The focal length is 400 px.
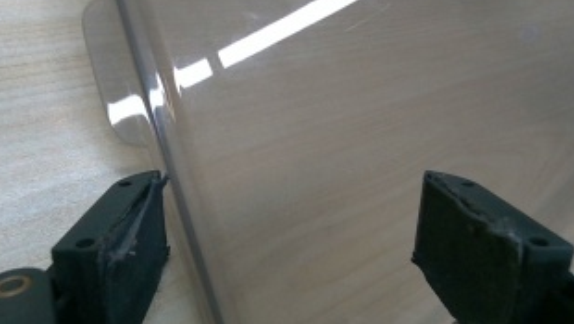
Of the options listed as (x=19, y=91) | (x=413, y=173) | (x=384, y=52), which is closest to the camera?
(x=19, y=91)

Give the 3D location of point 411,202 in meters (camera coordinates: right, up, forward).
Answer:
(0.049, -0.016, 0.161)

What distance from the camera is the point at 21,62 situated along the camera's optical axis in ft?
0.347

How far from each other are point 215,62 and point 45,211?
2.92 inches

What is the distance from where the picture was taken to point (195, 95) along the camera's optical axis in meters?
0.130

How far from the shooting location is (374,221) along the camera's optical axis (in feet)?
0.481

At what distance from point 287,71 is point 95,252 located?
0.370ft

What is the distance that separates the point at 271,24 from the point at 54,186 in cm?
10.4

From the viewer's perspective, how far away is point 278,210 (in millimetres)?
128

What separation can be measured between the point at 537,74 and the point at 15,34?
29.2 cm

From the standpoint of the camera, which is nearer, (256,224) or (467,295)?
(467,295)

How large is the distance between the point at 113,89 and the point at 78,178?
3.0 centimetres

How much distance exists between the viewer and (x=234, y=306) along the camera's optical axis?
108 mm

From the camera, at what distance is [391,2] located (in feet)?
0.713

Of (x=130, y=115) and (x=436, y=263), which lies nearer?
(x=436, y=263)

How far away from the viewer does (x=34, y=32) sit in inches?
4.37

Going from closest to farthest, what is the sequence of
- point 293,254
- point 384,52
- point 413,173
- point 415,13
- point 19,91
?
point 19,91
point 293,254
point 413,173
point 384,52
point 415,13

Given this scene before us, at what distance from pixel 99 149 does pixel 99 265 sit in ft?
0.185

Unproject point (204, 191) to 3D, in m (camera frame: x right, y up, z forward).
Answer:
(-0.024, -0.009, 0.117)

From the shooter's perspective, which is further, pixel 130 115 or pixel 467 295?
pixel 130 115

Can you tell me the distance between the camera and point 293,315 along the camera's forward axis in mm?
115

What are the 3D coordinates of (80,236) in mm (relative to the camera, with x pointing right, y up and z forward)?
(-33, -12, 62)

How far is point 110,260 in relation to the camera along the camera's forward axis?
63mm
